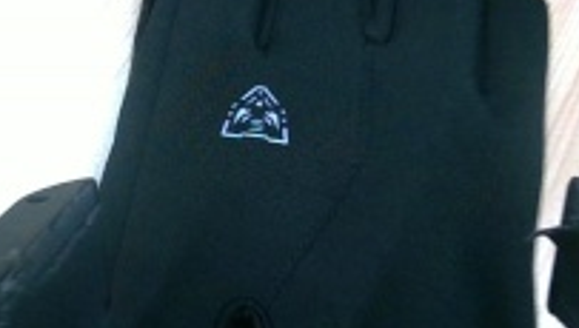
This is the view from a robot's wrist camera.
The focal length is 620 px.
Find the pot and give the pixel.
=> pot not visible
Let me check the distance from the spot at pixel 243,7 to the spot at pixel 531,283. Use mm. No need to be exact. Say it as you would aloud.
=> one hundred seven millimetres
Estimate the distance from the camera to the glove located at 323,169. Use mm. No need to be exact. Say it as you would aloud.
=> one hundred fifty-three millimetres
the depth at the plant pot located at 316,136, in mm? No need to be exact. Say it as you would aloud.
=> not in frame
